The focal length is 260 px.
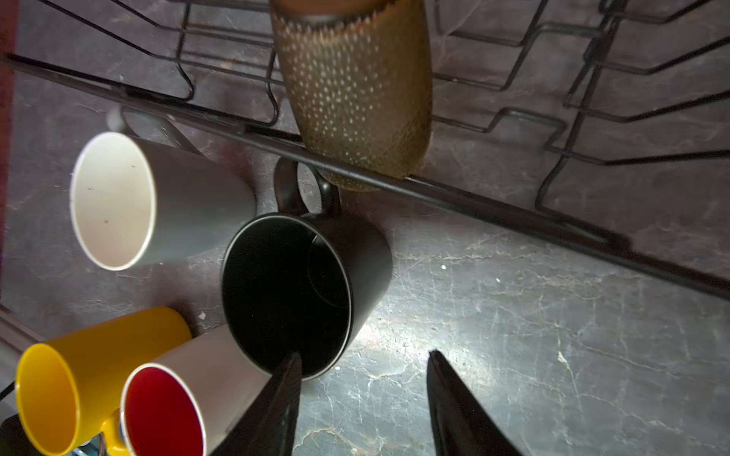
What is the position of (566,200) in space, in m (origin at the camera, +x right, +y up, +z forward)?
(0.139, 0.013, 0.173)

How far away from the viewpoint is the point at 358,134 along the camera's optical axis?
10.2 centimetres

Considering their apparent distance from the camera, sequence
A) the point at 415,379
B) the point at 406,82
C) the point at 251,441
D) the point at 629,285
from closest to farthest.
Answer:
the point at 251,441 → the point at 406,82 → the point at 629,285 → the point at 415,379

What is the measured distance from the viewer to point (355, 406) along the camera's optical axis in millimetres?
224

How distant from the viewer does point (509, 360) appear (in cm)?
18.7

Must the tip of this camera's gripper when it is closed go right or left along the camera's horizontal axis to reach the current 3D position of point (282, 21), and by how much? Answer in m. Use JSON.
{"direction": "left", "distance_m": 0.024}

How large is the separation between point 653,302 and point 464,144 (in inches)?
5.93

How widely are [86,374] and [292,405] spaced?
21.6cm

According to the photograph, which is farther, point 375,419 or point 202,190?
point 375,419

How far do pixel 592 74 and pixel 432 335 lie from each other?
0.660ft

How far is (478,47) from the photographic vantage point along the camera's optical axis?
185 mm

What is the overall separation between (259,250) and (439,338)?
14.8cm

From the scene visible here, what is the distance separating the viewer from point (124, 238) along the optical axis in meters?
0.189

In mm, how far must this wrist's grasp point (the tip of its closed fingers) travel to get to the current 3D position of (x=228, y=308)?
89

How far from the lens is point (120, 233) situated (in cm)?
18.9

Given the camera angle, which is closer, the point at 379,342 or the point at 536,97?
the point at 536,97

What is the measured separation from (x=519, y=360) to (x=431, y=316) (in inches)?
2.61

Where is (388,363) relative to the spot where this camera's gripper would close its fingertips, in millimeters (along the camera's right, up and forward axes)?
(24, -60, 120)

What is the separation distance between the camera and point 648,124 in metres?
0.159

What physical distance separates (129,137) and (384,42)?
16.5 cm

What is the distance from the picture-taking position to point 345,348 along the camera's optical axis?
0.124m

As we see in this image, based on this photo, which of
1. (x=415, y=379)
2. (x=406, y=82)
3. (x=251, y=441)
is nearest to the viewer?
(x=251, y=441)

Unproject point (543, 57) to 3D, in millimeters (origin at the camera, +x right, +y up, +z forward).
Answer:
(125, 105, 174)

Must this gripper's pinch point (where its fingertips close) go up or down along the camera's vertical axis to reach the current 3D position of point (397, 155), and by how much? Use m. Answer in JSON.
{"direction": "up", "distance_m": 0.078}

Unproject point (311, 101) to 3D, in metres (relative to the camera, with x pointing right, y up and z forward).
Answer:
(-0.019, 0.043, 0.097)

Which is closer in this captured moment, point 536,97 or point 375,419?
point 536,97

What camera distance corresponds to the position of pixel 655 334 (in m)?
0.161
